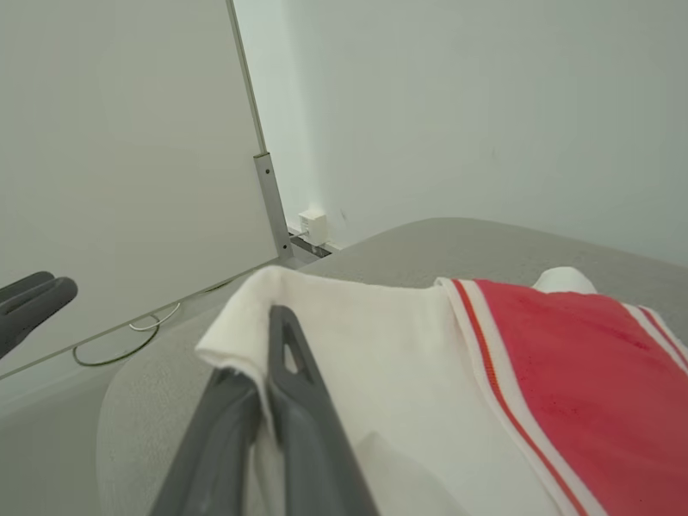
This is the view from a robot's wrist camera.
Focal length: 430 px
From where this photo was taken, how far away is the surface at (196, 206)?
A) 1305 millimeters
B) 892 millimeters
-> B
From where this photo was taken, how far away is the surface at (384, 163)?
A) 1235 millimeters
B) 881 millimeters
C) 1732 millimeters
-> B
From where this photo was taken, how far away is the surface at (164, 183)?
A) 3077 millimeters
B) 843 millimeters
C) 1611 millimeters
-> B
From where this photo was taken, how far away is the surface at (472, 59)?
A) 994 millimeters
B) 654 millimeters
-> B
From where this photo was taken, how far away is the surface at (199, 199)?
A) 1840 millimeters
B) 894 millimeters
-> B
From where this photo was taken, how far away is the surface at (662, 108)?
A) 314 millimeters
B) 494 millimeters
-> B
